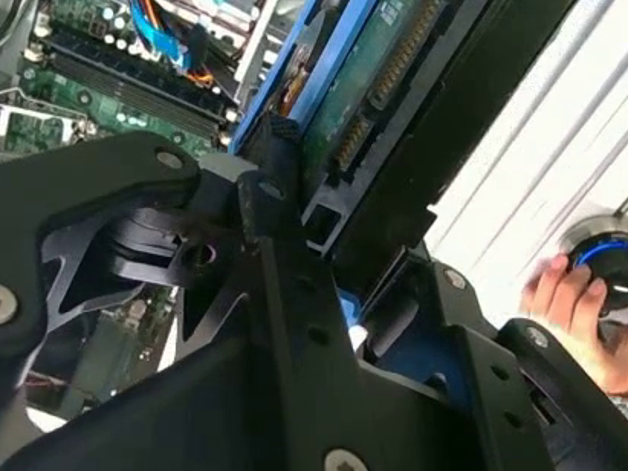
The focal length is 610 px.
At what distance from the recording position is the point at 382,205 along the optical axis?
12.4cm

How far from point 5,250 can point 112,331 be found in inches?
18.05

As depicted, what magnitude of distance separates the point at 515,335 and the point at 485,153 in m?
0.388

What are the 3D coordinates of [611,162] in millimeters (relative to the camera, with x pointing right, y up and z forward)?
(236, 58, 485)

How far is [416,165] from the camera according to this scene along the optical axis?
0.393ft

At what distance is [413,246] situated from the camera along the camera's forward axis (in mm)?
130

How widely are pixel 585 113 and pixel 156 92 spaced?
0.322 metres

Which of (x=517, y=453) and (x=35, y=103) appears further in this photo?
(x=35, y=103)

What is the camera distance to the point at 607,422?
0.104 meters

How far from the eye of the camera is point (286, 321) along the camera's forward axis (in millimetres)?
81

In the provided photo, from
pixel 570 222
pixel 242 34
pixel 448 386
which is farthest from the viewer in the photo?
pixel 570 222

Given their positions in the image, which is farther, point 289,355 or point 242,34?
point 242,34

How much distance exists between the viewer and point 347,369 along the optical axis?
7.9 centimetres

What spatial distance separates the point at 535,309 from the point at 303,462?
1.649 ft

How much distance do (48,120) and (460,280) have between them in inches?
16.29

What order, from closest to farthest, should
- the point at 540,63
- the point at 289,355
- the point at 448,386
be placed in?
the point at 289,355 < the point at 448,386 < the point at 540,63

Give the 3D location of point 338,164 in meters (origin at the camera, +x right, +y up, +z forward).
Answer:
(0.005, 0.015, 0.124)

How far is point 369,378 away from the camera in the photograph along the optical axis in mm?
88

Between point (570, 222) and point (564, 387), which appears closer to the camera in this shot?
point (564, 387)

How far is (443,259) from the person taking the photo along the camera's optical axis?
1.774ft

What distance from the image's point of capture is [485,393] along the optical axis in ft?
0.289

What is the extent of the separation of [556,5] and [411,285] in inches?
2.31

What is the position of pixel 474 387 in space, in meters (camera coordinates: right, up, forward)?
(0.023, -0.022, 0.090)
